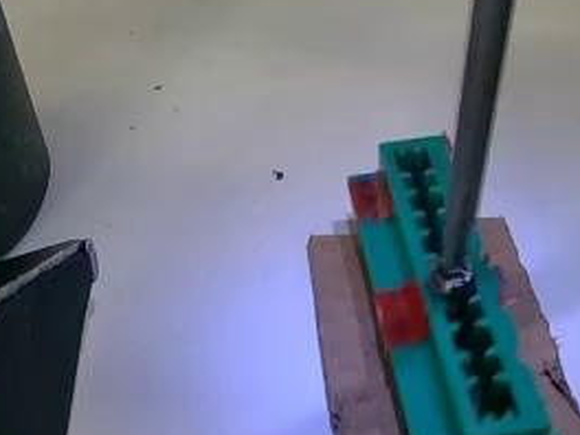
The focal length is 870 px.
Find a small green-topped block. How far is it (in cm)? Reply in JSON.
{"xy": [477, 420], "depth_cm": 8.7}
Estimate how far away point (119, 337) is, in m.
0.11
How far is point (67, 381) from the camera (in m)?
0.10
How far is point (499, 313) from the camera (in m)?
0.10
